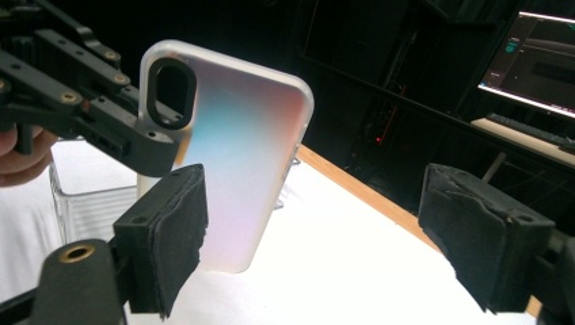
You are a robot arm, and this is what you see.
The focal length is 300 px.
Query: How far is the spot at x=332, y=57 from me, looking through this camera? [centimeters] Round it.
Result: 154 centimeters
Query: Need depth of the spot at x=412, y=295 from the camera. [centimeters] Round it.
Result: 33 centimeters
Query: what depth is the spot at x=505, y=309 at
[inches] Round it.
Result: 3 inches
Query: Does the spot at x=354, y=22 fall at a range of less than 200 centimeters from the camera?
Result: Yes
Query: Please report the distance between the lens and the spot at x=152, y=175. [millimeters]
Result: 134 millimeters
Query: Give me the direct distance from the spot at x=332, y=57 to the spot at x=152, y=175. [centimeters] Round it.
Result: 154 centimeters
